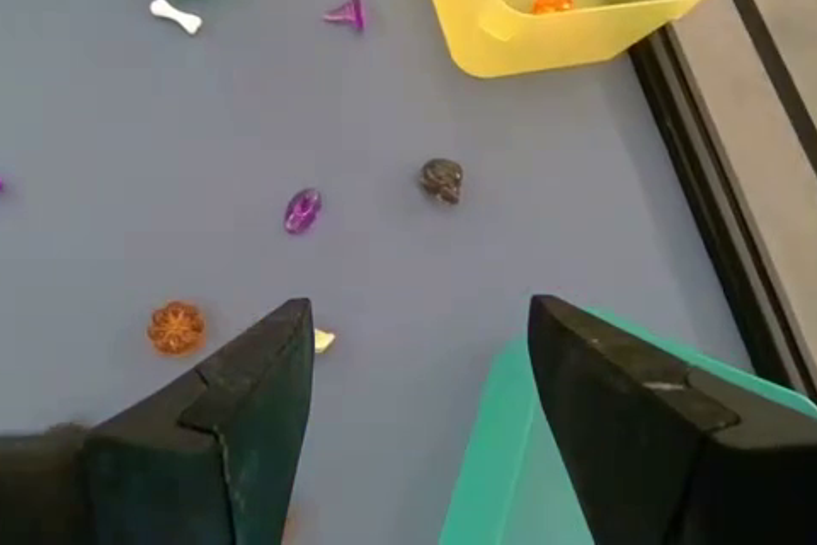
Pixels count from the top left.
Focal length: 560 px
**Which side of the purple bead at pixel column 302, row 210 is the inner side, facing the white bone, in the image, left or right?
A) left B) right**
A

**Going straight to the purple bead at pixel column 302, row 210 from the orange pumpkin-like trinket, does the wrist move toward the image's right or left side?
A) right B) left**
A

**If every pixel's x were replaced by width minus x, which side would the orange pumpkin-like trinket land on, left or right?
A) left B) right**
B

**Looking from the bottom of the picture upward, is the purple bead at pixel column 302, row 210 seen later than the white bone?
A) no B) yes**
A

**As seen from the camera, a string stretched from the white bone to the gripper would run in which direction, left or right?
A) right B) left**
A

